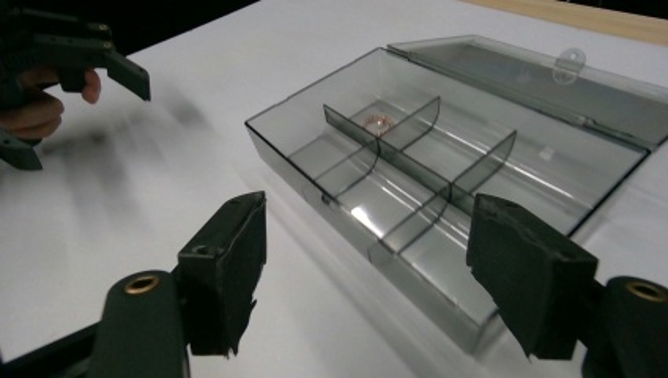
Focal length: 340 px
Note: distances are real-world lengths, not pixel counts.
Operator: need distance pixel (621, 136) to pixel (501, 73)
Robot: 5.6 inches
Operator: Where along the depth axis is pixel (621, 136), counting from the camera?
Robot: 6.5 inches
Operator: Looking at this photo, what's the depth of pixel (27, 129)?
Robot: 11.2 inches
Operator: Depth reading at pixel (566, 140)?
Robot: 7.7 inches
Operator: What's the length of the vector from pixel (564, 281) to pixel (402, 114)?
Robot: 8.8 inches
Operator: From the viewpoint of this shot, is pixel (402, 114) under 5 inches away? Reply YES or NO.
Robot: NO
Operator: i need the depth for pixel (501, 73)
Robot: 11.3 inches
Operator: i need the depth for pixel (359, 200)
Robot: 8.7 inches
